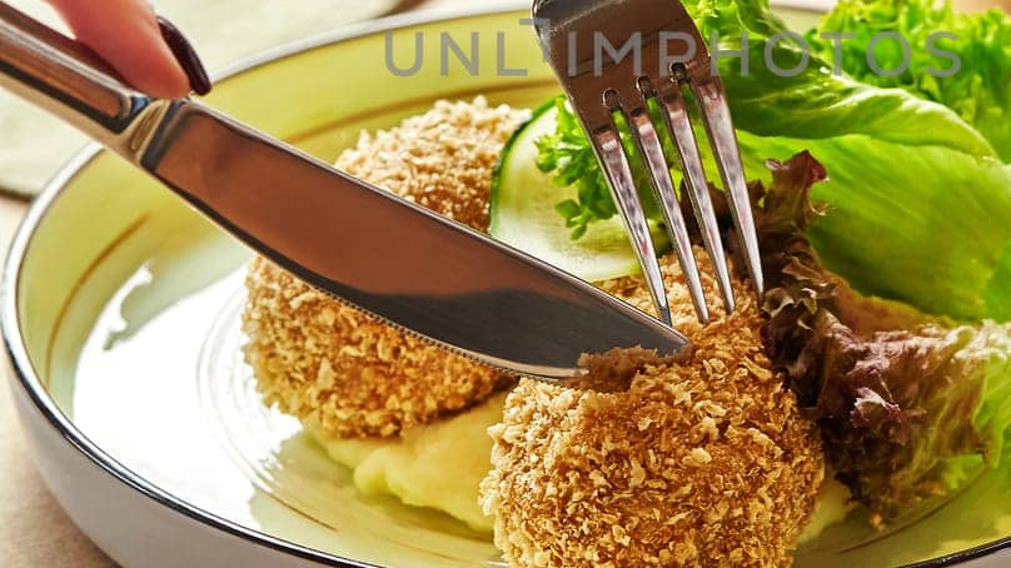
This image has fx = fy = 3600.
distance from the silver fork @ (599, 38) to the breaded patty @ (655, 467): 8.0 centimetres
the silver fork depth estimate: 63.7 centimetres
